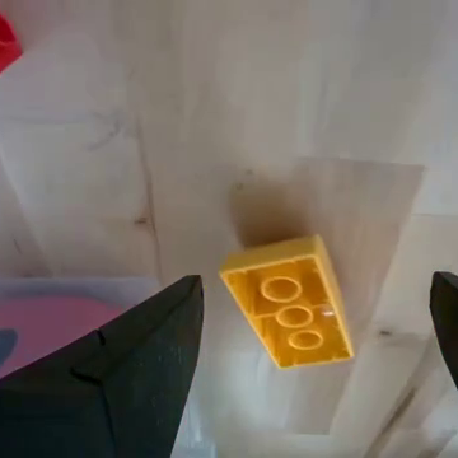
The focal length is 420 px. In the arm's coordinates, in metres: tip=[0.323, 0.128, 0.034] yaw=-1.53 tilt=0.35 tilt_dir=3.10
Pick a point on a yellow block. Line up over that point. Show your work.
Yellow block: pixel (288, 302)
Where the gripper would land: (321, 200)
Gap right in the image ≈ -0.010 m
Gap up in the image ≈ -0.030 m
Image right, in the arm's axes = (cos(yaw), sin(yaw)) = (cos(-1.53), sin(-1.53)) = (0.041, -0.999)
Image up, in the arm's axes = (-sin(yaw), cos(yaw)) = (0.999, 0.041)
Move = gap right * image right + gap up * image up = -0.010 * (0.041, -0.999) + (-0.030) * (0.999, 0.041) = (-0.030, 0.009) m
Goal = tip + move = (0.323, 0.128) + (-0.030, 0.009) = (0.293, 0.137) m
Length of the move = sqrt((-0.030)^2 + 0.009^2) = 0.031 m
Lined up before moving (within 0.02 m)? 0.031 >= 0.02, so no
